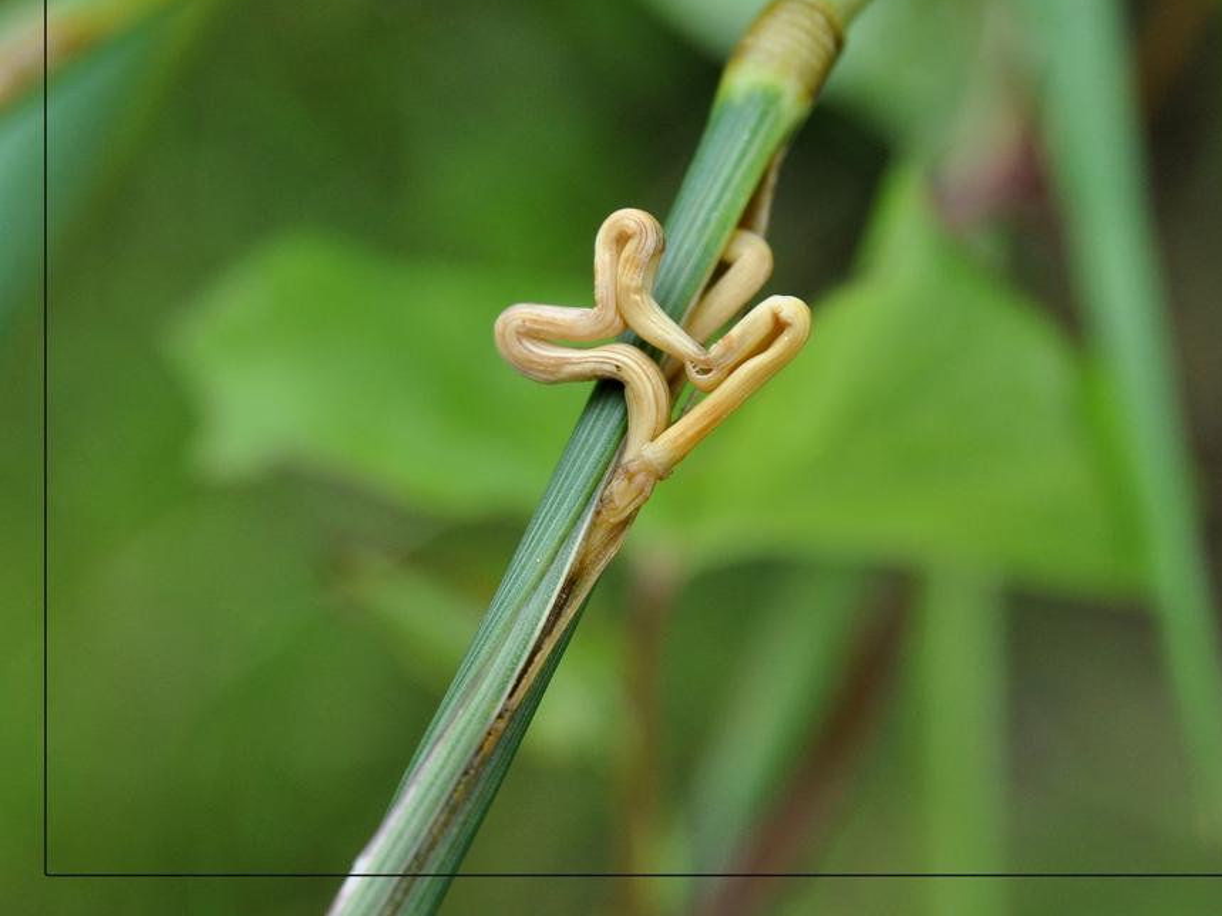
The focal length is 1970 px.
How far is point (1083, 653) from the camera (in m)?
0.261
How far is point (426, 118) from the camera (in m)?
0.265
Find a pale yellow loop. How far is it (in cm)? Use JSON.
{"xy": [665, 333], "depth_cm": 11.4}
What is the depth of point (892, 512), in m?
0.188
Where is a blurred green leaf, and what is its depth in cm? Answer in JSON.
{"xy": [912, 433], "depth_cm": 18.5}
